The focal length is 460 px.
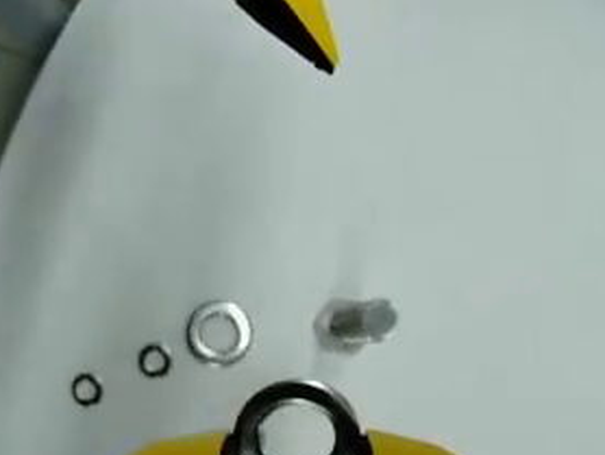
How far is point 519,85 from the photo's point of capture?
333mm

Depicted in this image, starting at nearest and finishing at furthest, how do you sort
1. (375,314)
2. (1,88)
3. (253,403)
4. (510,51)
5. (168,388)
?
(253,403), (375,314), (168,388), (1,88), (510,51)

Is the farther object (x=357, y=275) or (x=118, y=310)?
(x=357, y=275)

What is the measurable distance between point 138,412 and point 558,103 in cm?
38.4

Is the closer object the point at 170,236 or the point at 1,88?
the point at 170,236

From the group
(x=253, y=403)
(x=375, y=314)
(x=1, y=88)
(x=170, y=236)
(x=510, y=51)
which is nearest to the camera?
(x=253, y=403)

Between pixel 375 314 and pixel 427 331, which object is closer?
pixel 375 314

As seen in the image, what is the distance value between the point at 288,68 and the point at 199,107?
0.07 meters

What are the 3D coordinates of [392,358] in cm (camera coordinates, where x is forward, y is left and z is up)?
(26.1, -5.4, -7.6)

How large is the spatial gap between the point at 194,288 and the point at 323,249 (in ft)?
0.25

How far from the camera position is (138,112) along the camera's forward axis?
27.2cm

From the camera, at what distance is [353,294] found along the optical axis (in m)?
0.27

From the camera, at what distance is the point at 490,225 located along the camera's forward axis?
29.5cm

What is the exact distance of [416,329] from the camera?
268mm

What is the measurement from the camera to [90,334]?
0.770ft

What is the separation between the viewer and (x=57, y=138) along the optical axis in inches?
10.19

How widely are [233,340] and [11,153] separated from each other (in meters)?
0.18

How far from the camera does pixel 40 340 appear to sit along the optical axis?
0.747 ft

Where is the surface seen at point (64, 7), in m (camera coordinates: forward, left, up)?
(0.281, 0.173, 0.164)

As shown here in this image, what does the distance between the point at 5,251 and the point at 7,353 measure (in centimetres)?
6.1

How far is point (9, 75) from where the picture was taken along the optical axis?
11.81 inches

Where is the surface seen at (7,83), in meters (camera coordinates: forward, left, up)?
(0.300, 0.232, 0.116)

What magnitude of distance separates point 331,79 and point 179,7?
122 mm
